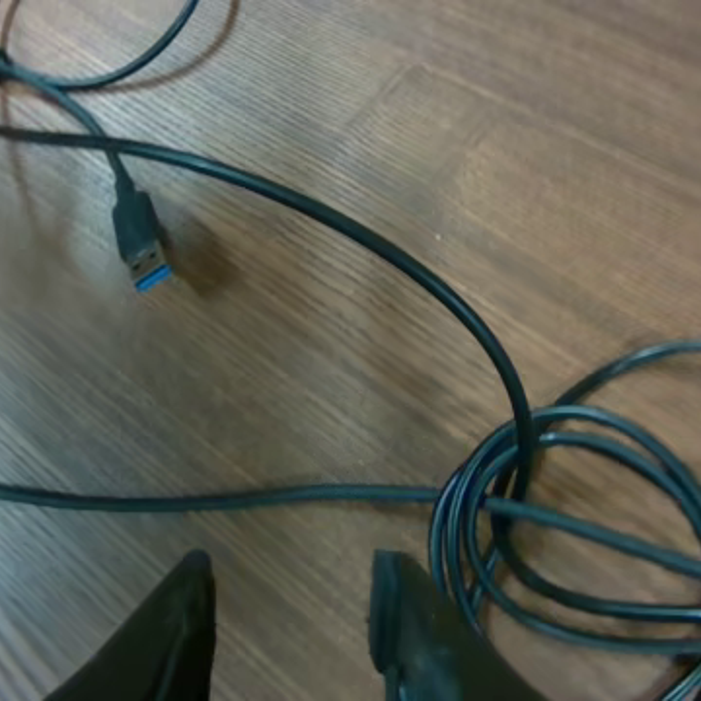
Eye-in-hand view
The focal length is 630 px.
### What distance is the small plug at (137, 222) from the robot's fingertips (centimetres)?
~13.7 cm

